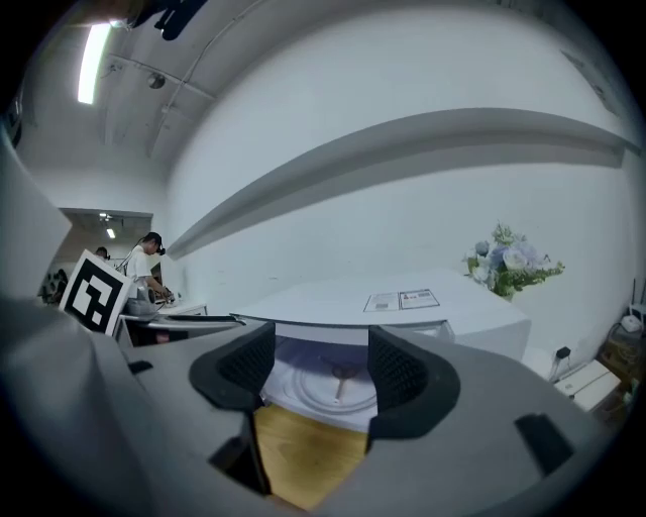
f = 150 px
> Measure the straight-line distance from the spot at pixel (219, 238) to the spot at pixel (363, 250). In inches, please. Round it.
45 inches.
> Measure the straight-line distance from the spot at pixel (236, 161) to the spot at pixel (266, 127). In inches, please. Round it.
11 inches.
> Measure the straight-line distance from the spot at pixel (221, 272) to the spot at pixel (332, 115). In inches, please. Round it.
51 inches.
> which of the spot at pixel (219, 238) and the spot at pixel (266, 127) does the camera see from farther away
The spot at pixel (219, 238).
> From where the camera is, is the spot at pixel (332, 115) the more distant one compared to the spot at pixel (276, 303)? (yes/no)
Yes.
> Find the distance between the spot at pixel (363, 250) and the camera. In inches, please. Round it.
24 inches.
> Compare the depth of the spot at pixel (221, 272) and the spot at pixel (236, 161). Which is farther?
The spot at pixel (221, 272).
